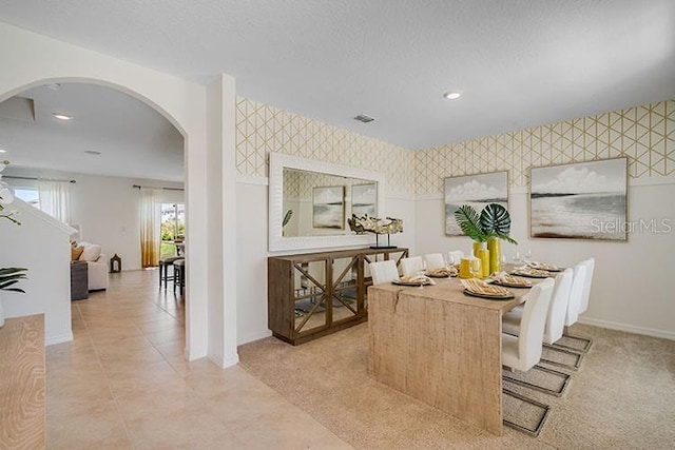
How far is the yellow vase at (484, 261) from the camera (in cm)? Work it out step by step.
Opposite edges: (479, 242), (487, 276)
Actual size ≈ 31.7 cm
Apparent size = √((487 - 479)² + (276 - 242)²) = 35 px
Focal length ≈ 320 px
Distance from the camera = focal length × actual size / apparent size = 320 × 31.7 / 35 = 289.8 cm
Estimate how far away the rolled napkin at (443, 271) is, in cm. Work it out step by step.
Opposite edges: (425, 273), (457, 271)
Actual size ≈ 30.4 cm
Apparent size = √((457 - 425)² + (273 - 271)²) = 32 px
Distance from the camera = focal length × actual size / apparent size = 320 × 30.4 / 32 = 304.0 cm
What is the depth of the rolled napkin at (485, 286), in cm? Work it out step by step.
Opposite edges: (461, 284), (507, 289)
Actual size ≈ 31.9 cm
Apparent size = √((507 - 461)² + (289 - 284)²) = 46 px
Distance from the camera = focal length × actual size / apparent size = 320 × 31.9 / 46 = 221.9 cm
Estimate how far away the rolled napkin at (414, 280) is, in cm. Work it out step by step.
Opposite edges: (397, 280), (434, 281)
Actual size ≈ 29.1 cm
Apparent size = √((434 - 397)² + (281 - 280)²) = 37 px
Distance from the camera = focal length × actual size / apparent size = 320 × 29.1 / 37 = 251.7 cm
